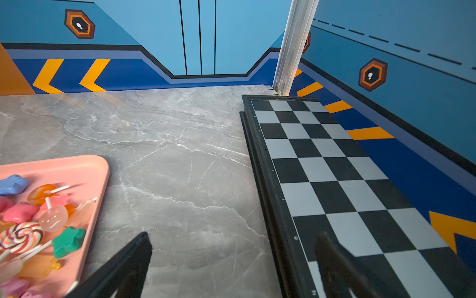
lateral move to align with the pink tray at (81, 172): left: 19.4cm
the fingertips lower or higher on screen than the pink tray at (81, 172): lower
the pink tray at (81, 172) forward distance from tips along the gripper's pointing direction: 11.2cm
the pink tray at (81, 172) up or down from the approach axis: down
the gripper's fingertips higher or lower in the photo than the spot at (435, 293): higher
